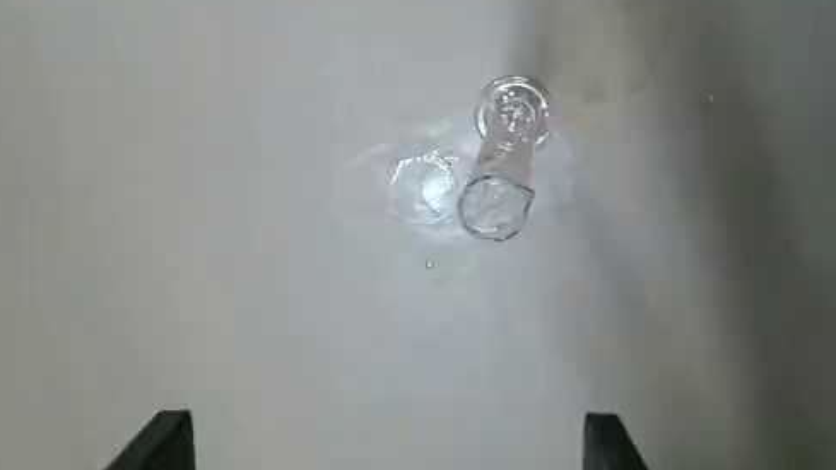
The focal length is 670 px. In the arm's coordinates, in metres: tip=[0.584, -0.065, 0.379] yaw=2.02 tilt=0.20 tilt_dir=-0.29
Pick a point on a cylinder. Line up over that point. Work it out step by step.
Cylinder: at (503, 156)
Going straight down, the gripper lands at: (491, 142)
Gap right in the image ≈ 0.010 m
Gap up in the image ≈ -0.010 m
Image right, in the arm's axes = (cos(yaw), sin(yaw)) = (cos(2.02), sin(2.02)) = (-0.434, 0.901)
Image up, in the arm's axes = (-sin(yaw), cos(yaw)) = (-0.901, -0.434)
Move = gap right · image right + gap up · image up = 0.010 · (-0.434, 0.901) + (-0.010) · (-0.901, -0.434) = (0.005, 0.013) m
Goal = tip + move = (0.584, -0.065) + (0.005, 0.013) = (0.589, -0.052) m
Length of the move = √(0.005² + 0.013²) = 0.014 m
Lined up before the move (within 0.02 m)? 0.014 < 0.02, so yes
